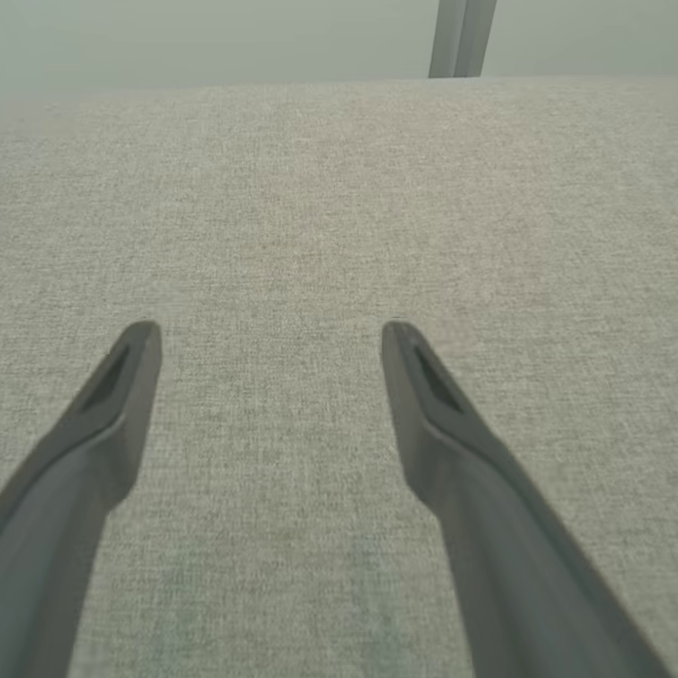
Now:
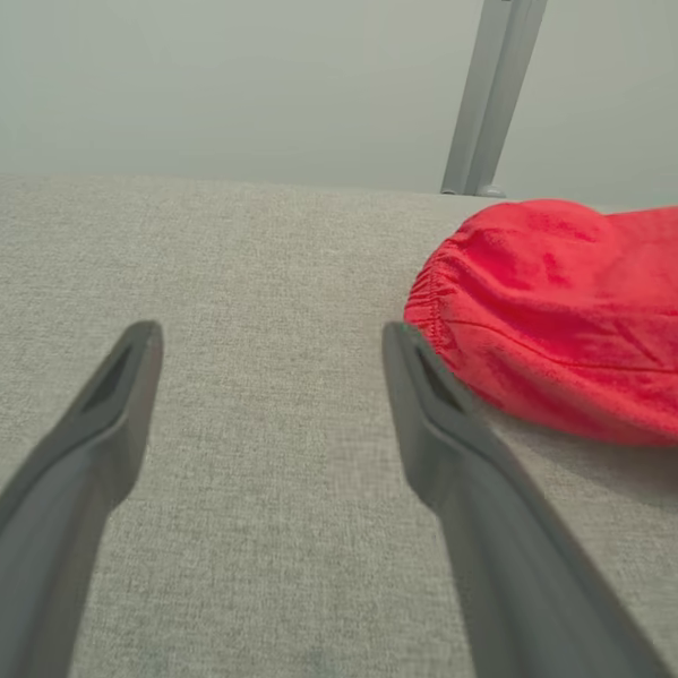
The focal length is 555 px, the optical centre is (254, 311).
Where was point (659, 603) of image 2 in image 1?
[666, 452]
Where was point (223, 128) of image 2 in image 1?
[190, 42]
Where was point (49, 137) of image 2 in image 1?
[9, 72]
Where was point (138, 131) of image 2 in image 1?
[101, 55]
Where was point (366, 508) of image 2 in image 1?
[347, 384]
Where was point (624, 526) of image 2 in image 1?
[625, 379]
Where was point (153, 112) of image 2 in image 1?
[114, 32]
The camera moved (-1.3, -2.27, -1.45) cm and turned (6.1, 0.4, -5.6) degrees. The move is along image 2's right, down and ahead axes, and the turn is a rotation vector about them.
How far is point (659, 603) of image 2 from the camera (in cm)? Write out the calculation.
In image 1: (666, 452)
Lens distortion: too large to triangulate
Depth ≈ 16.8 cm
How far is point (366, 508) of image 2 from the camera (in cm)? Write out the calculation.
In image 1: (347, 384)
Lens distortion: small
Without the rotation = (347, 384) rotated by (-6.1, -0.4, 5.6) degrees = (334, 454)
Parallax in y = 454 − 508 = -54 px
Pixels from centre = 454 − 311 = 143 px
Depth = (focal length × move down − pixels from centre × move ahead) / parallax = (555 × (-2.27) − 143 × (-1.45)) / (-54) = (-1259.85 − (-207.35)) / (-54) = -1052.5 / (-54) = 19.5 cm
